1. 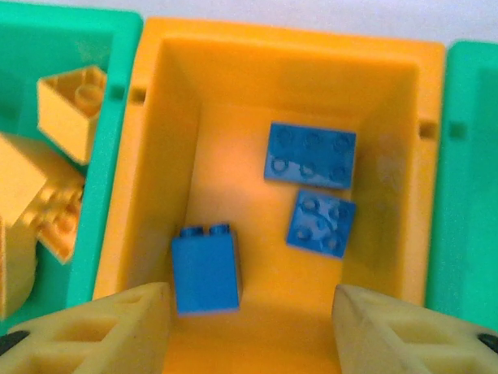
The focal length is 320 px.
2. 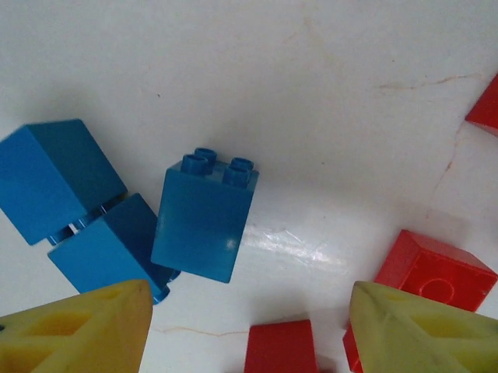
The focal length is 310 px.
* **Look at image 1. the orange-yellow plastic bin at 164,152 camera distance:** 15 centimeters
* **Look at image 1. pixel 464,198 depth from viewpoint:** 11 centimeters
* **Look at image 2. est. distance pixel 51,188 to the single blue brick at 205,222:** 6 centimeters
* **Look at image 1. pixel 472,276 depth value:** 18 centimeters
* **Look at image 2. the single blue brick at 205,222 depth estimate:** 11 centimeters
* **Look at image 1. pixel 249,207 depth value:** 19 centimeters
